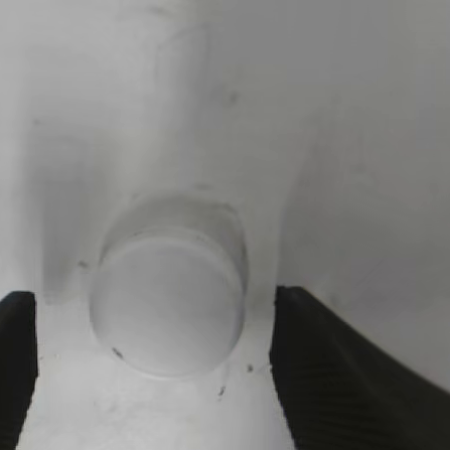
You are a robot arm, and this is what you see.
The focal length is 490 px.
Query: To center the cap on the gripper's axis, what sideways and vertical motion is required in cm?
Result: right 0.3 cm / up 0.5 cm
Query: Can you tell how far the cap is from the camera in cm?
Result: 12.2 cm
